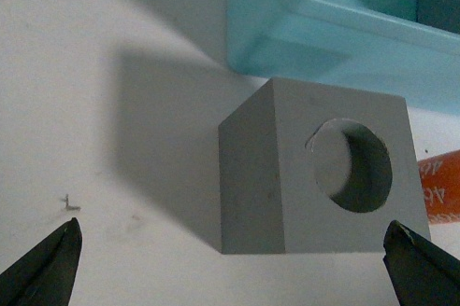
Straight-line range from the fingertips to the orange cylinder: 19 cm.
